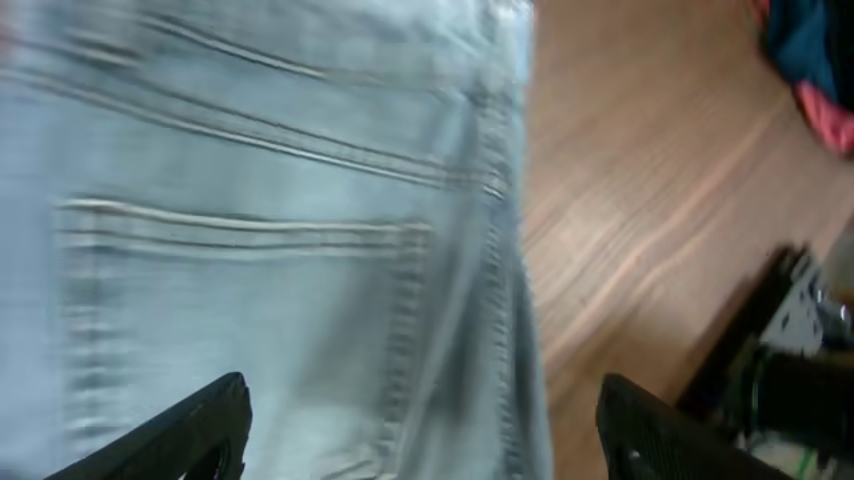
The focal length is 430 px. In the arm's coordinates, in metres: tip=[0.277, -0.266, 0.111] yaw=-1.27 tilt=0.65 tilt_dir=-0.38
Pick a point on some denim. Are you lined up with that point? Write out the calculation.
Denim: pixel (262, 147)
Spot straight below the gripper: (313, 317)
Gap right in the picture ≈ -0.025 m
Gap up in the picture ≈ 0.080 m
Picture right, in the arm's axes = (cos(yaw), sin(yaw)) = (cos(-1.27), sin(-1.27)) = (0.296, -0.955)
Picture up, in the arm's axes = (-sin(yaw), cos(yaw)) = (0.955, 0.296)
Move = gap right · picture right + gap up · picture up = -0.025 · (0.296, -0.955) + 0.080 · (0.955, 0.296) = (0.069, 0.048) m
New position = tip + move = (0.277, -0.266) + (0.069, 0.048) = (0.346, -0.218) m
Length of the move = √(0.069² + 0.048²) = 0.084 m
Lined up (within 0.02 m)? 0.084 ≥ 0.02, so no
